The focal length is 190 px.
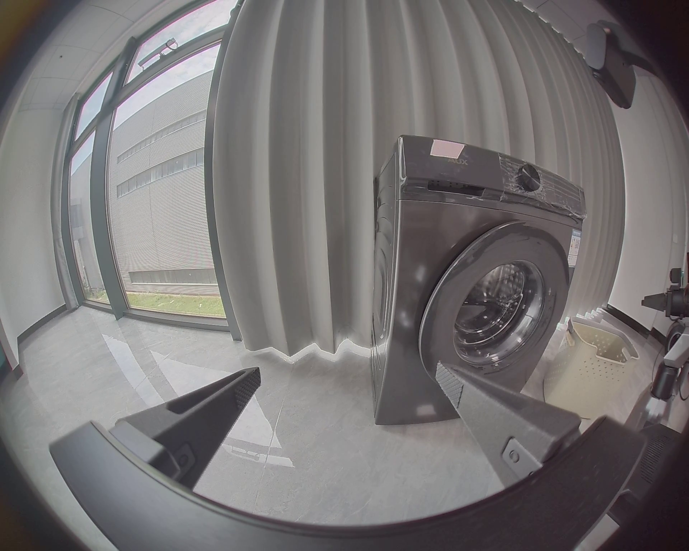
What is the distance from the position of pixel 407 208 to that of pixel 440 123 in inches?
27.14

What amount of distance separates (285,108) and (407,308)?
0.821 meters

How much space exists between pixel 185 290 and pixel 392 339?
1.478 metres

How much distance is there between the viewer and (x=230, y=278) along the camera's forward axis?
0.761 metres

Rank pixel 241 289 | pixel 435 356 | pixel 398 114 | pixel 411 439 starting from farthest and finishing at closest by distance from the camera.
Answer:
pixel 241 289, pixel 398 114, pixel 411 439, pixel 435 356

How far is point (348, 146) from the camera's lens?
63.0 cm

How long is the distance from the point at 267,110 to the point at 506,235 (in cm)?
85.7

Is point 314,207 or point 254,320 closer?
point 314,207

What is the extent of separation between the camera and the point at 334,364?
0.864m

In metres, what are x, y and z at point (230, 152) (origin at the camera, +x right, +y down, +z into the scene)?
(-0.462, -0.499, 0.604)

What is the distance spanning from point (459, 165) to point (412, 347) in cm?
40.2

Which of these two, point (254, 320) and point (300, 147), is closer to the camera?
point (300, 147)

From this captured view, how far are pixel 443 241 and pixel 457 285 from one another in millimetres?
92

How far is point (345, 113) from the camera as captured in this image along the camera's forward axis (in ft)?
1.895

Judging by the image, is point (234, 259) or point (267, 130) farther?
point (234, 259)

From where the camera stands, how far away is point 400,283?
368 millimetres

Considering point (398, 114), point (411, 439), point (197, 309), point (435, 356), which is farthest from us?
point (197, 309)

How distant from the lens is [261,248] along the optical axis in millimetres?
730

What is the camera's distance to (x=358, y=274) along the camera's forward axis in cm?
79.0

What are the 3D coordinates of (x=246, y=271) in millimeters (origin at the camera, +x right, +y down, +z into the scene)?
(-431, -17, 777)

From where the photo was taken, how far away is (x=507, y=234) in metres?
0.303

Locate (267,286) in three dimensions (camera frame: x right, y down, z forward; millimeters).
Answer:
(-331, 48, 781)

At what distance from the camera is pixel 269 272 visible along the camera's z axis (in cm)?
74.8
